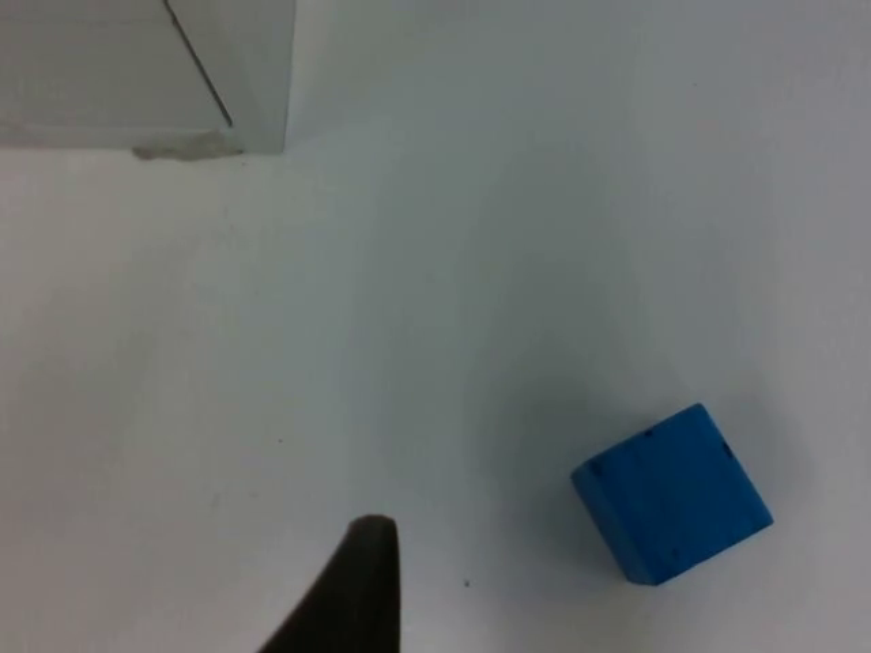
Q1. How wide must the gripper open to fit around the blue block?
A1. 62 mm

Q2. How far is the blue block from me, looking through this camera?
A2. 302 mm

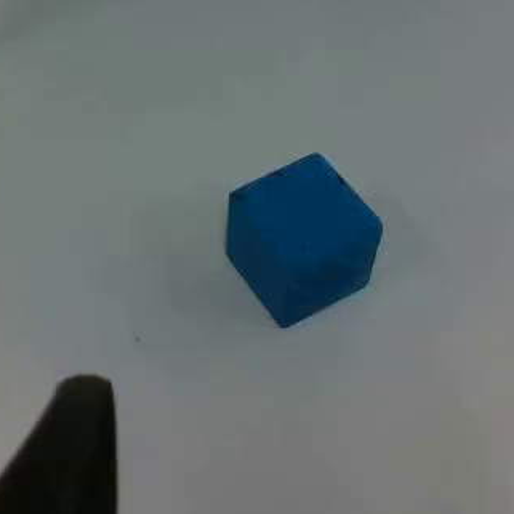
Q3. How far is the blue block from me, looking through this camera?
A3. 414 mm

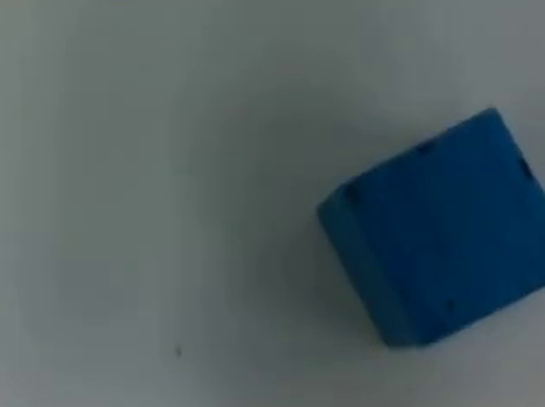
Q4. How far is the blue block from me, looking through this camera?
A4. 291 mm

